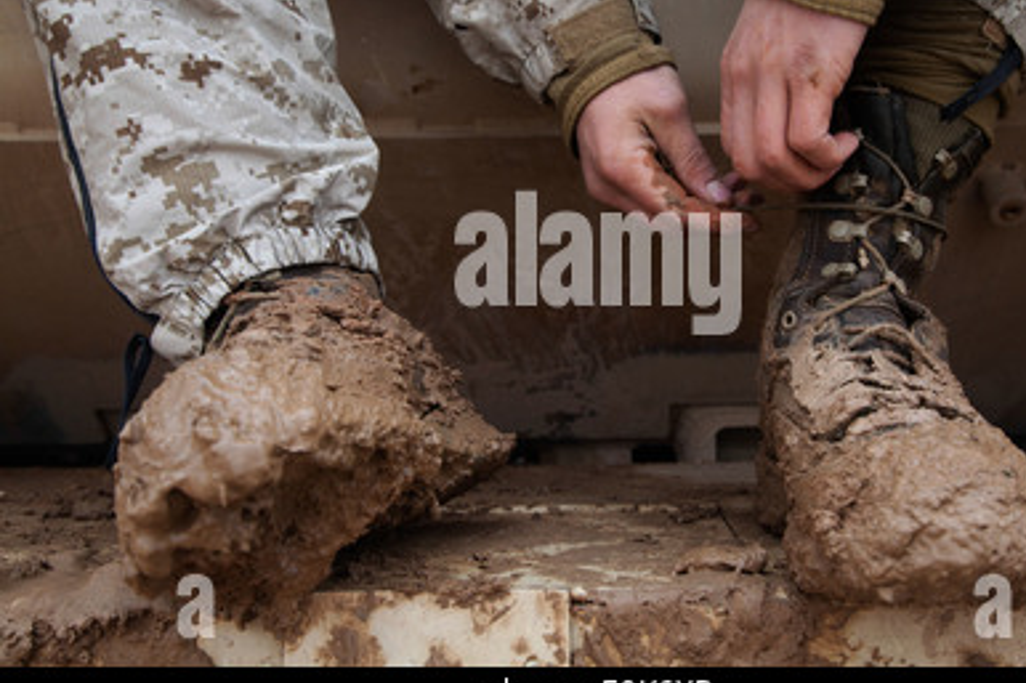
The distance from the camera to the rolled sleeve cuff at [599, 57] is 115.3 cm.
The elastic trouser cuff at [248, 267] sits 104.2 cm from the camera.
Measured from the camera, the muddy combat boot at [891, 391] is 101.9 cm away.
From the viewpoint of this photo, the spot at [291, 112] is 107.8 cm away.
